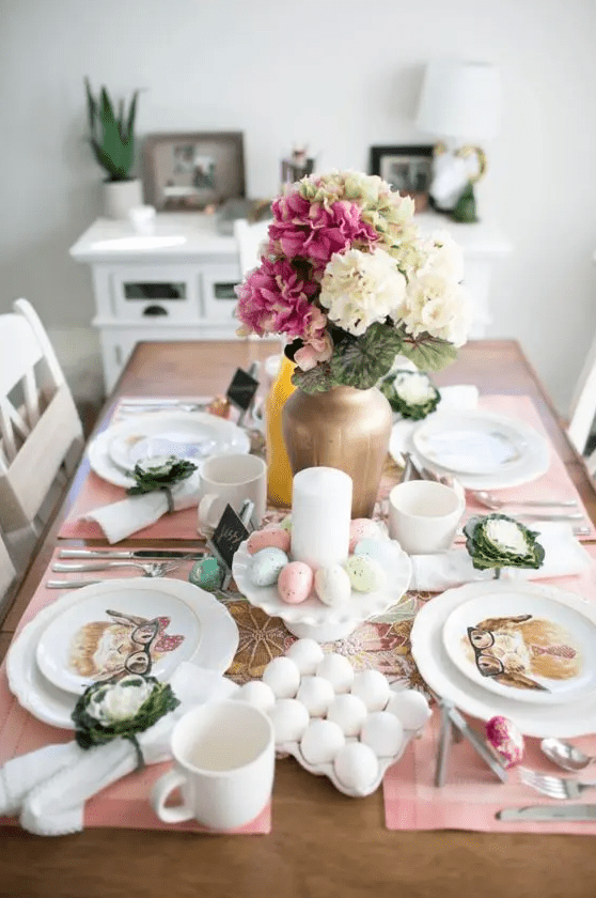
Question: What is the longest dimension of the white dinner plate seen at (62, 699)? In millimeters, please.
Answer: I'd put the white dinner plate seen at (62, 699) at 281 mm.

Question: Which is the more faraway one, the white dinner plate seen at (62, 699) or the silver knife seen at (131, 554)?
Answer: My answer is the silver knife.

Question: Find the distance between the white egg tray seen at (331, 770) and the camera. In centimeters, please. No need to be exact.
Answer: About 146 cm from the camera.

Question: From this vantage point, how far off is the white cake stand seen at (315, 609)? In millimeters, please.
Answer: Roughly 1597 mm.

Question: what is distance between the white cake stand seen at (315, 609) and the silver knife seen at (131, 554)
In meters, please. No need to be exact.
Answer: Best guess: 0.35 m.

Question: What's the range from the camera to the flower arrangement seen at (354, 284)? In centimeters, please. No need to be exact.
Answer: 161 cm from the camera.

